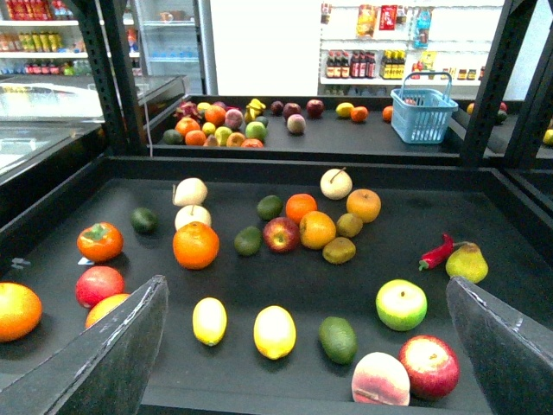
1. Tell me if the green apple located at (x=402, y=304) would slide into a 17 centimeters opening without touching the sides. Format: JSON
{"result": true}
2. how far is it the orange located at (x=196, y=245) to the red apple located at (x=432, y=366)
I need it in centimetres. Format: JSON
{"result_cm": 45.8}
3. Estimate the green avocado located at (x=337, y=340)'s real width, not how big it looks in the image. I need it in centimetres. Format: JSON
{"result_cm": 6.0}
